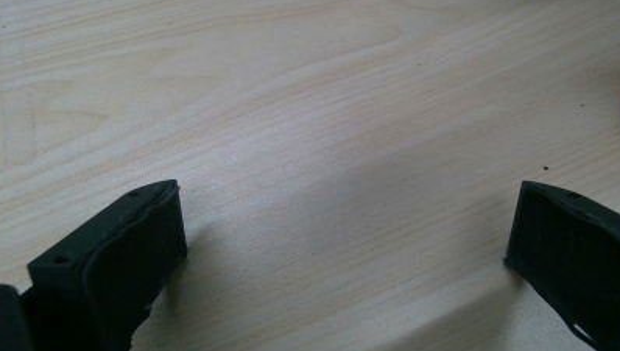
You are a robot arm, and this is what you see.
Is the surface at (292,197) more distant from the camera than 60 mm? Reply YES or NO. YES
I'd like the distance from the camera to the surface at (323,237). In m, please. 0.11 m
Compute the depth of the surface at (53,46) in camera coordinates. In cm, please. 16 cm
